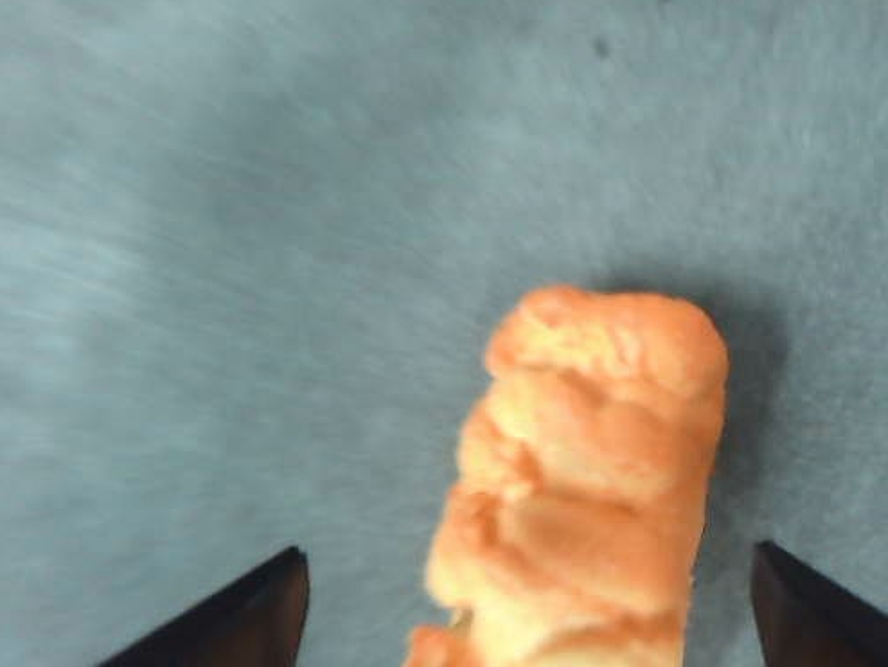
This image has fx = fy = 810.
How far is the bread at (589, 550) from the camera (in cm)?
16.8
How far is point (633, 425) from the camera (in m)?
0.167
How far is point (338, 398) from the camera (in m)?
0.230
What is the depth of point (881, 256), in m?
0.196
